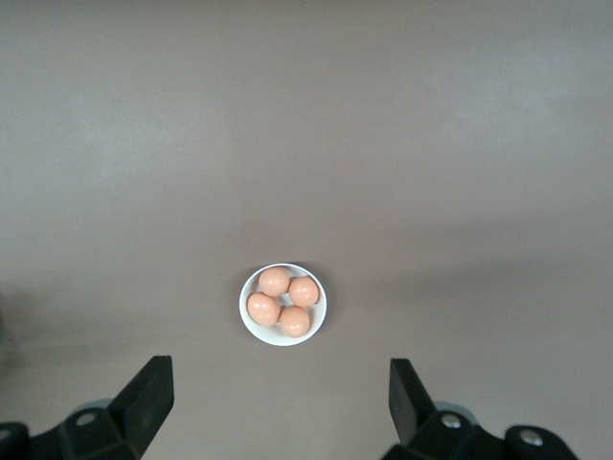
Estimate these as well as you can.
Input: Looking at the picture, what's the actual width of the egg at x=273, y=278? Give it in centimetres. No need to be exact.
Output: Approx. 4 centimetres.
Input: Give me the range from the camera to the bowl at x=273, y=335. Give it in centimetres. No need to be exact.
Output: Approx. 52 centimetres.
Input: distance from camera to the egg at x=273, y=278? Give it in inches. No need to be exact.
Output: Approx. 19 inches.
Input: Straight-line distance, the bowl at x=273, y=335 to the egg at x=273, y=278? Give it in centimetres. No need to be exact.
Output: Approx. 9 centimetres.
